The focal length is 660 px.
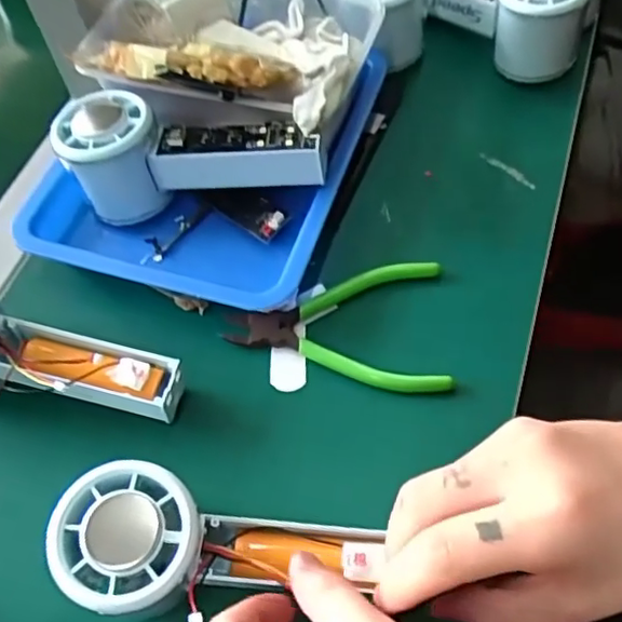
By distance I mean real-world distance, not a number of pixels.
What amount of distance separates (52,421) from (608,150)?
1.819 feet

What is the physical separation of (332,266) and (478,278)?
8.5 centimetres

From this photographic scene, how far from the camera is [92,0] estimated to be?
426 millimetres

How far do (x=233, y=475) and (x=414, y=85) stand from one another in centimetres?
29.6

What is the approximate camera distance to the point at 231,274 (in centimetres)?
39.4

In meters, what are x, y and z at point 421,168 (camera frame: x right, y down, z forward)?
(0.071, -0.091, 0.423)

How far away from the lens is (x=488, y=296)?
375 millimetres

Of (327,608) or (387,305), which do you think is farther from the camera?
(387,305)

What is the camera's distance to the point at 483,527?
21.8cm

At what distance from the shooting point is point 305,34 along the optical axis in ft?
1.393

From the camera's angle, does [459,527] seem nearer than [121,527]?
Yes

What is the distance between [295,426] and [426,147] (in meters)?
0.204

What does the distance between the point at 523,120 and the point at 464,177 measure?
2.66 inches

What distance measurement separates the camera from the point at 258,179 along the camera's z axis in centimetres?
38.1

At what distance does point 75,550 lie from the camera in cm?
25.9

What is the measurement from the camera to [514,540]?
0.704ft

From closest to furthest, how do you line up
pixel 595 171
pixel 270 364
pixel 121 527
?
1. pixel 121 527
2. pixel 270 364
3. pixel 595 171

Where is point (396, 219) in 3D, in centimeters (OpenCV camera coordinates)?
(5.3, -5.6, 40.8)

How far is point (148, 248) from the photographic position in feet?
1.305

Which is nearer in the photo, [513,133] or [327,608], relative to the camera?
[327,608]

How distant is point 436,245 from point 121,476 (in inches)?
8.85

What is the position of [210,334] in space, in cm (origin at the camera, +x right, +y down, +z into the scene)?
(-5.7, 1.3, 36.9)

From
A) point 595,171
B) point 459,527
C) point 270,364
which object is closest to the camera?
point 459,527
